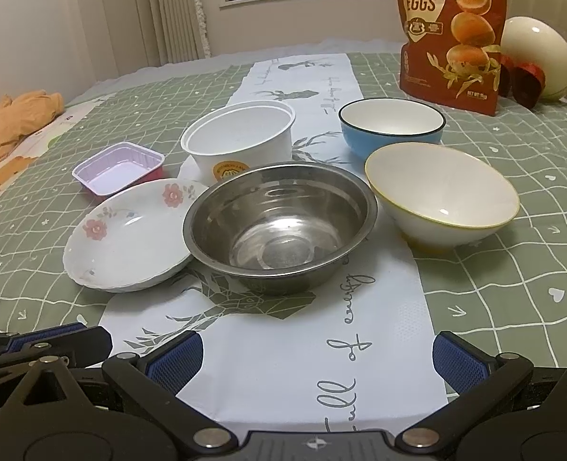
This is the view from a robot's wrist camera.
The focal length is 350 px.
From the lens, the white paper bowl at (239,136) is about 50 cm away.
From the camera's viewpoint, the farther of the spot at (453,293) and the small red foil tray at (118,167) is the small red foil tray at (118,167).
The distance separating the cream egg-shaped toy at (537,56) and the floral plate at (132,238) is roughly 83 cm.
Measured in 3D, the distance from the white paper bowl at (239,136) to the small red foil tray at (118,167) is 24 cm.
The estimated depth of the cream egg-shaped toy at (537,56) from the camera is 54 cm.
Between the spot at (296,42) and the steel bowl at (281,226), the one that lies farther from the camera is the spot at (296,42).
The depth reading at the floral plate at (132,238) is 40 cm.
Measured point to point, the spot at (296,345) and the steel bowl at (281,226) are 15 cm apart.
